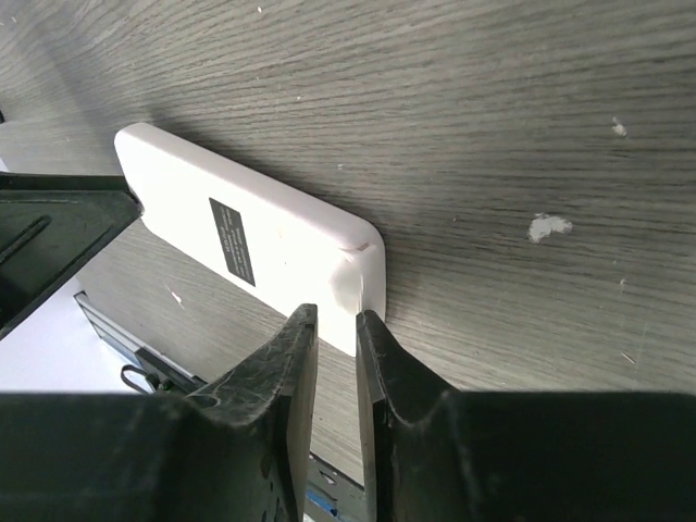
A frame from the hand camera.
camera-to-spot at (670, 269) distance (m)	0.093
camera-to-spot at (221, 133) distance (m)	0.179
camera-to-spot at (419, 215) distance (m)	0.132
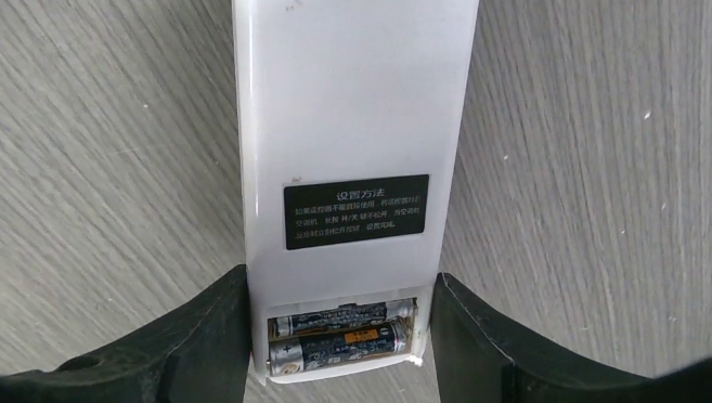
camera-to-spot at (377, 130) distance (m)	0.108
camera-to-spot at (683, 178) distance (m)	0.183
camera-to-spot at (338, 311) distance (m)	0.126
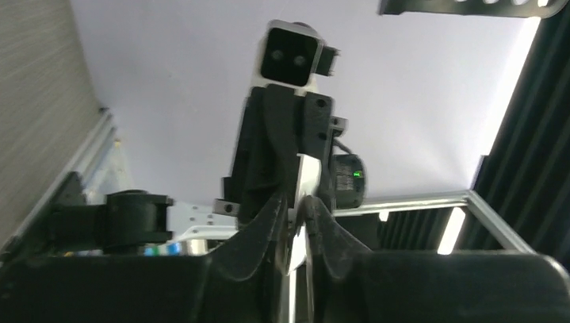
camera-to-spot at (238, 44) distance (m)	0.669
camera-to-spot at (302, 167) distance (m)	0.175
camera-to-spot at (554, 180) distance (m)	2.200
